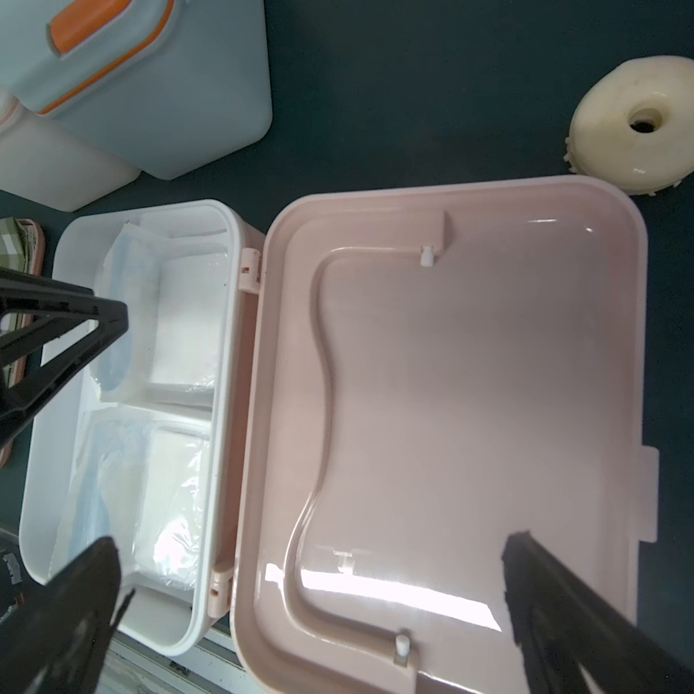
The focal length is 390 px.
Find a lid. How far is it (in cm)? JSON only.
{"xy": [446, 415], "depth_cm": 18.0}
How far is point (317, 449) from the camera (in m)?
0.20
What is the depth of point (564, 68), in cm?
25.5
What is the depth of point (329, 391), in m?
0.20
